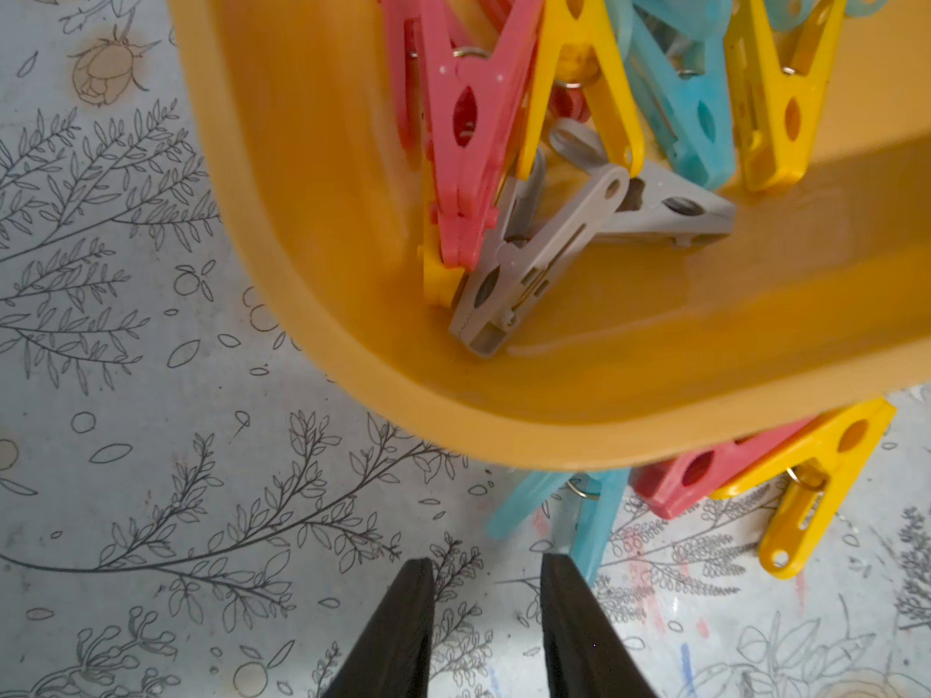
If a divider is placed between the red-pink clothespin near <672, 484> and the red clothespin near <473, 85>, on which side of it in the image does the red clothespin near <473, 85> end up, left or right? Answer: left
Leave the rightmost of the two items and take the other. Which one gets taken, the red clothespin near <473, 85> or the red-pink clothespin near <672, 484>? Answer: the red clothespin
From the middle of the image, which direction, left or right, should a sideways sweep go so that it reaches the border having never met the centre-frame yellow-orange plastic tub near <657, 342>? Answer: left
